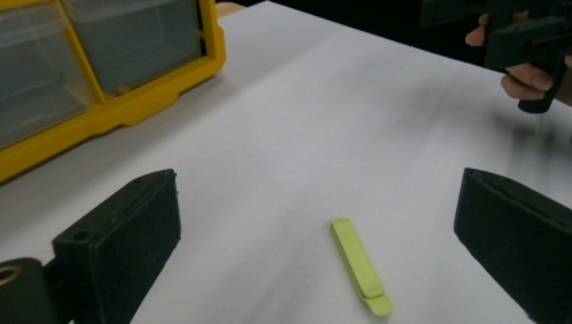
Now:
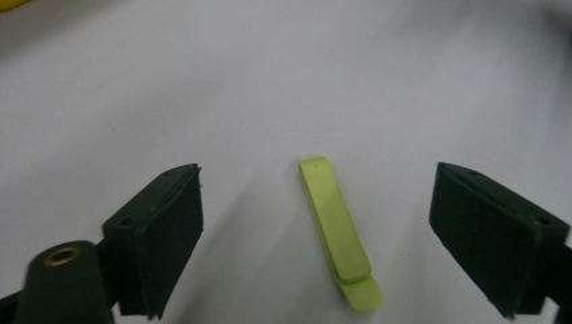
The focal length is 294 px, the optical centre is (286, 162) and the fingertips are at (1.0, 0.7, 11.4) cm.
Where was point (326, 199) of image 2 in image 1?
[350, 244]
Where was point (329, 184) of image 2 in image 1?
[352, 235]
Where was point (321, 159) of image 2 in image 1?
[345, 220]
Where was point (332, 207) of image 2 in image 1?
[355, 249]
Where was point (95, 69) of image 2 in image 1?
[191, 162]
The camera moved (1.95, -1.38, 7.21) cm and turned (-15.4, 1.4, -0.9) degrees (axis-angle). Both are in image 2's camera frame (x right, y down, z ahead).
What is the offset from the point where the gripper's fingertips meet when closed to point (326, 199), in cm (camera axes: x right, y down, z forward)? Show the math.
Match in image 1: (350, 244)
Lens distortion: small
Without the rotation = (350, 244) rotated by (15.4, -1.4, 0.9) degrees = (340, 164)
Shift in y = 164 - 199 = -35 px
Pixels from centre = 164 - 162 = 2 px
Depth = (focal length * move down - pixels from centre * move ahead) / shift = (294 * (-1.38) - 2 * 7.21) / (-35) = (-405.72 - 14.42) / (-35) = -420.14 / (-35) = 12.0 cm
Right of the camera = (x - centre x) * depth / focal length = (326 - 286) * 12.0 / 294 = 1.6 cm
Down from the camera = (y - centre y) * depth / focal length = (199 - 162) * 12.0 / 294 = 1.5 cm
Offset = (right, down, depth) - fingertips = (1.6, 1.5, 12.0) - (1.0, 0.7, 11.4) = (0.6, 0.8, 0.6) cm
Would the fingertips close on that exact spot? yes
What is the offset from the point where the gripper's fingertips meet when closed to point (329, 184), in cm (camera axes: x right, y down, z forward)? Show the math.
Match in image 1: (352, 235)
Lens distortion: small
Without the rotation = (352, 235) rotated by (15.4, -1.4, 0.9) degrees = (342, 155)
Shift in y = 155 - 184 = -29 px
Pixels from centre = 155 - 162 = -7 px
Depth = (focal length * move down - pixels from centre * move ahead) / shift = (294 * (-1.38) - (-7) * 7.21) / (-29) = (-405.72 - (-50.47)) / (-29) = -355.25 / (-29) = 12.2 cm
Right of the camera = (x - centre x) * depth / focal length = (329 - 286) * 12.2 / 294 = 1.8 cm
Down from the camera = (y - centre y) * depth / focal length = (184 - 162) * 12.2 / 294 = 0.9 cm
Offset = (right, down, depth) - fingertips = (1.8, 0.9, 12.2) - (1.0, 0.7, 11.4) = (0.8, 0.2, 0.8) cm
Would the fingertips close on that exact spot? maybe
